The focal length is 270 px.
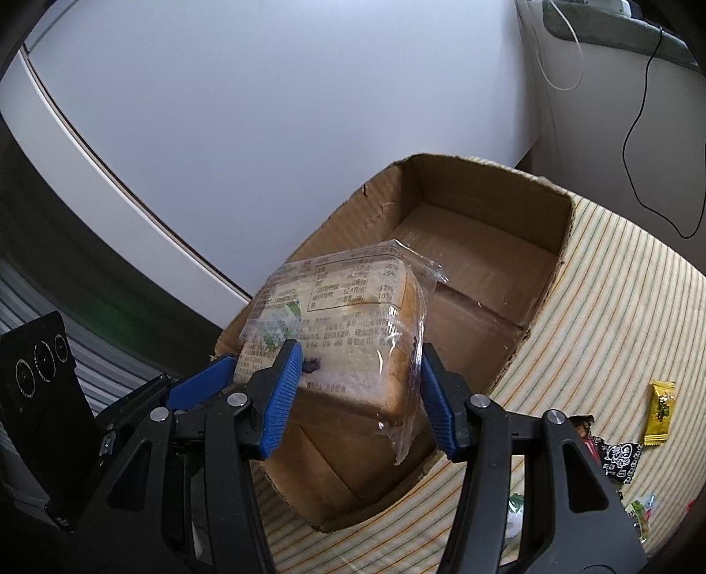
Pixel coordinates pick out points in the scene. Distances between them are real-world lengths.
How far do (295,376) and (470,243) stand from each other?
18.2 cm

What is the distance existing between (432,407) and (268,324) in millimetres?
105

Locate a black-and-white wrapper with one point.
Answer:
(622, 457)

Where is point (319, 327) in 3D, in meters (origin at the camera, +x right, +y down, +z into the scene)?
(-0.017, 0.023, 0.131)

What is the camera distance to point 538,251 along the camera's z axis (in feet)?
0.61

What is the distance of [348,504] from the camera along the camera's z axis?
5.26 inches

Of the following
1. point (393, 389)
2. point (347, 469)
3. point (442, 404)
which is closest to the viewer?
point (442, 404)

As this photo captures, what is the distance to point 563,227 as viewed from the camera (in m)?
0.15

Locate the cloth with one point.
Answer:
(618,309)

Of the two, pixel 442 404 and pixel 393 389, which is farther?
pixel 393 389

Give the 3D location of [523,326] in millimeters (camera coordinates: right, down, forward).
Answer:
(119, 32, 161)

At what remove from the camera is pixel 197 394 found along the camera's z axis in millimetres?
139

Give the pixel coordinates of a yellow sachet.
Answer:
[661,405]

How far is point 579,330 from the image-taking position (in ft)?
0.46

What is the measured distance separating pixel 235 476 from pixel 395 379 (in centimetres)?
7.3

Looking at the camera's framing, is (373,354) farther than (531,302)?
No

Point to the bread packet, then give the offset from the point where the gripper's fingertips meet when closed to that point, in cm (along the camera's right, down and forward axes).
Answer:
(348, 326), offset (-0.3, -1.5, -0.8)

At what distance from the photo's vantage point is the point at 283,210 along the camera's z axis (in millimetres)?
230

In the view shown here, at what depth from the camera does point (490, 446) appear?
54 mm

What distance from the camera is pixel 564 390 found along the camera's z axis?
12.7cm

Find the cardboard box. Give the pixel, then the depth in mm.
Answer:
(480,247), 212 mm

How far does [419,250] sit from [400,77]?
0.592ft
